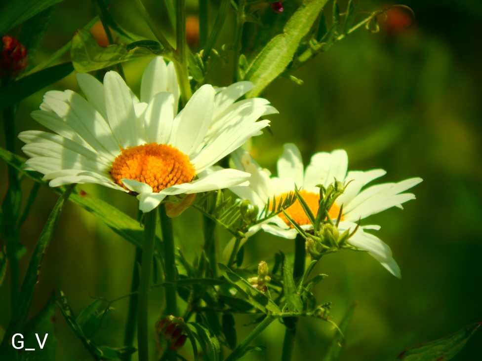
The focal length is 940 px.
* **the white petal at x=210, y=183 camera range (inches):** 7
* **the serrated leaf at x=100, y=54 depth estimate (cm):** 20
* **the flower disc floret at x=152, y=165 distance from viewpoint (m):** 0.20
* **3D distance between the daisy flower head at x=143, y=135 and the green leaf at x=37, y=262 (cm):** 4
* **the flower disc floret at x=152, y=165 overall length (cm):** 2
